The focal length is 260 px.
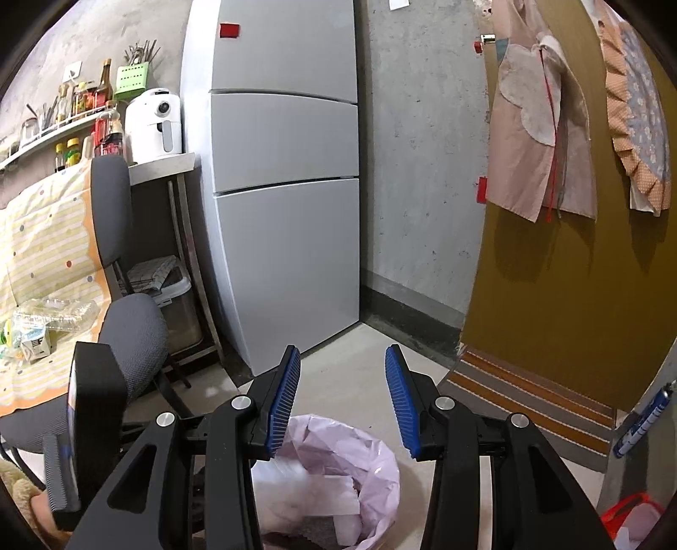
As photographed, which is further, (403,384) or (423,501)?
(423,501)

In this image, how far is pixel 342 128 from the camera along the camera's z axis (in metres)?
0.719

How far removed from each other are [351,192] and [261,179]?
0.331 meters

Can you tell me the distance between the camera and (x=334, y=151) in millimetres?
734

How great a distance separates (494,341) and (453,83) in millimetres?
815

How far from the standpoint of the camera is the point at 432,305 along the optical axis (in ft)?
2.990

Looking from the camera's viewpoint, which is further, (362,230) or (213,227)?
(362,230)

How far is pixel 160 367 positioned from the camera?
0.268m

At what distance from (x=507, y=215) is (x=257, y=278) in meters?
0.705

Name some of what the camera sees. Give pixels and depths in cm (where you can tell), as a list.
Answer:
- grey office chair (131, 326): 30.9 cm
- grey fridge (288, 191): 67.7 cm
- crushed clear bottle (55, 315)
- bin (377, 461): 33.2 cm
- patterned tablecloth (38, 237)
- small carton (36, 343)

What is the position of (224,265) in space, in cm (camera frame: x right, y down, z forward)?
(-31.2, -6.3, 64.7)

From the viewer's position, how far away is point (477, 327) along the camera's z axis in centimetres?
75.0

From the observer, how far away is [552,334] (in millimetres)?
566

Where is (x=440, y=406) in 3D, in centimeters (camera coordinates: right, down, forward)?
(3.1, 3.7, 7.2)

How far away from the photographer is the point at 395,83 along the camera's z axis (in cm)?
67.6

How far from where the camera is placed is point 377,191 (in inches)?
36.01

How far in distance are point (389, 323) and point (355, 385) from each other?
0.357 meters

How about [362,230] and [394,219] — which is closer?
[394,219]
